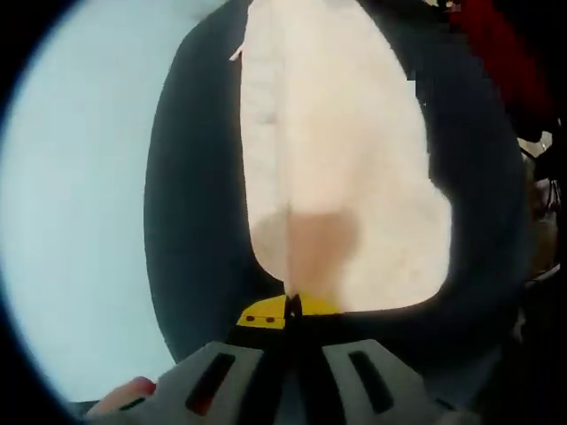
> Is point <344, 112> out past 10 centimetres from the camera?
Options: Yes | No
Yes
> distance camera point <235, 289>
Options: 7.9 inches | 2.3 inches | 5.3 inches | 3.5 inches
7.9 inches
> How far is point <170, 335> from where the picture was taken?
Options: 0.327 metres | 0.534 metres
0.327 metres
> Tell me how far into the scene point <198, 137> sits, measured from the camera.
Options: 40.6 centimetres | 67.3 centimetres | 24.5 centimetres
24.5 centimetres
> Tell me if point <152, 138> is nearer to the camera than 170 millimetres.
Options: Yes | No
No
